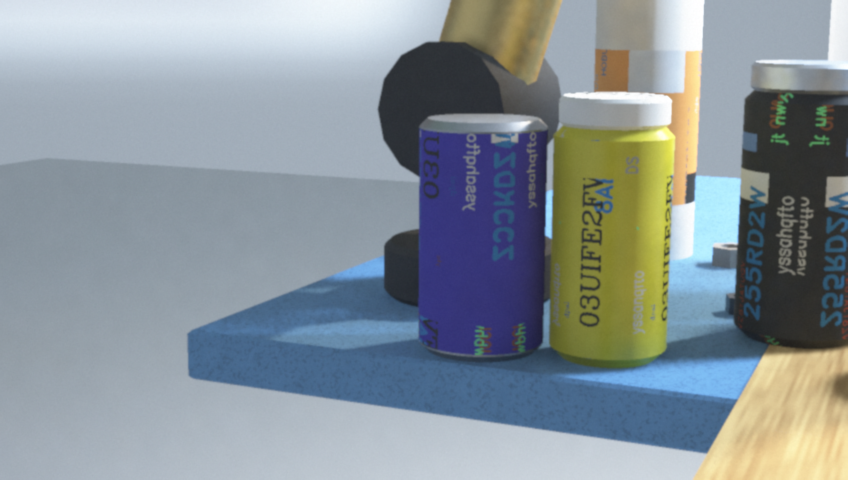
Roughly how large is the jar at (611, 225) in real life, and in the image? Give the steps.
Actual size ≈ 13.6 cm
Edge pixels: (608, 367), (615, 93)
Size in pixels = √((615 − 608)² + (367 − 93)²) = 274 px
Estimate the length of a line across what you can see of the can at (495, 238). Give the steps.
Actual size ≈ 6.4 cm
Edge pixels: (419, 238), (544, 238)
Size in pixels = 544 − 419 = 125 px
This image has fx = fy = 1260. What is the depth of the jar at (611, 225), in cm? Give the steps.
Depth = focal length × actual size / size in pixels = 1260 × 13.6 / 274 = 62.5 cm
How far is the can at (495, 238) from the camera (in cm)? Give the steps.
Depth = focal length × actual size / size in pixels = 1260 × 6.4 / 125 = 64.5 cm
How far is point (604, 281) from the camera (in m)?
0.620
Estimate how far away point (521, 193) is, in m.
0.629
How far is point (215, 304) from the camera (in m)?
3.384
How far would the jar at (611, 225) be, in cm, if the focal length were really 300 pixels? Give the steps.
Depth = focal length × actual size / size in pixels = 300 × 13.6 / 274 = 14.9 cm
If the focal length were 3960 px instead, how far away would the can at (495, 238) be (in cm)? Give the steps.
Depth = focal length × actual size / size in pixels = 3960 × 6.4 / 125 = 202.8 cm
